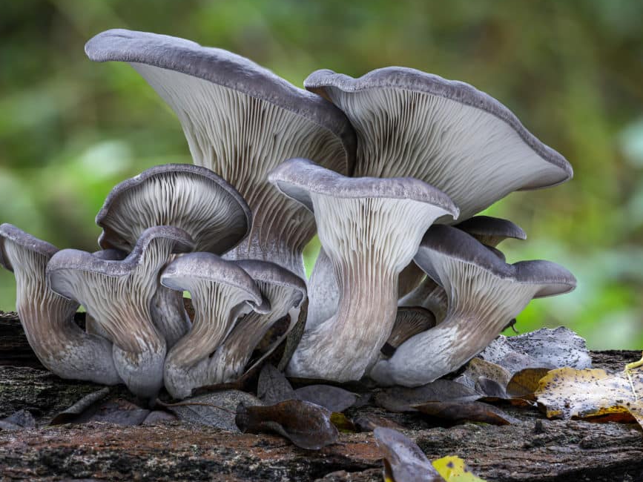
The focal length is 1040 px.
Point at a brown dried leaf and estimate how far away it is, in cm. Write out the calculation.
Position in the image: (423, 395)
Edge pixels: (374, 400), (474, 390)
Apparent size = sqrt((474 - 374)**2 + (400 - 390)**2) = 100 px
True size ~ 3.0 cm
Distance from the camera = focal length * true size / apparent size = 1040 * 3.0 / 100 = 31.2 cm
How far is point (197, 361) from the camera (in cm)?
30.2
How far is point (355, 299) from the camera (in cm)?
30.3
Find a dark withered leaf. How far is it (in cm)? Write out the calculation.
Position in the image: (466, 413)
Edge pixels: (414, 407), (518, 420)
Apparent size = sqrt((518 - 414)**2 + (420 - 407)**2) = 105 px
True size ~ 3.0 cm
Distance from the camera = focal length * true size / apparent size = 1040 * 3.0 / 105 = 29.7 cm
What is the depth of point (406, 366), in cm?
31.2
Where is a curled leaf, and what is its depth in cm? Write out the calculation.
Position in the image: (291, 423)
Edge pixels: (236, 414), (338, 430)
Apparent size = sqrt((338 - 236)**2 + (430 - 414)**2) = 103 px
True size ~ 2.7 cm
Distance from the camera = focal length * true size / apparent size = 1040 * 2.7 / 103 = 27.3 cm
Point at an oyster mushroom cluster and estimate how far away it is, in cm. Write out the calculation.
Position in the image: (265, 216)
Edge pixels: (15, 275), (571, 175)
Apparent size = sqrt((571 - 15)**2 + (275 - 175)**2) = 565 px
True size ~ 16.5 cm
Distance from the camera = focal length * true size / apparent size = 1040 * 16.5 / 565 = 30.4 cm
